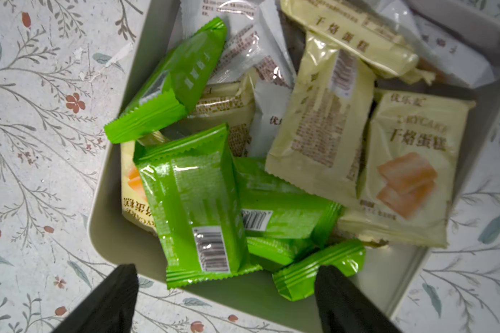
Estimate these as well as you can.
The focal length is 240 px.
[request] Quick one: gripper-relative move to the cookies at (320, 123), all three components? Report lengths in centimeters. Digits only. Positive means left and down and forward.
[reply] [-4.4, -4.2, 4.7]
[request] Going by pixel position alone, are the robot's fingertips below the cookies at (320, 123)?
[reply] yes
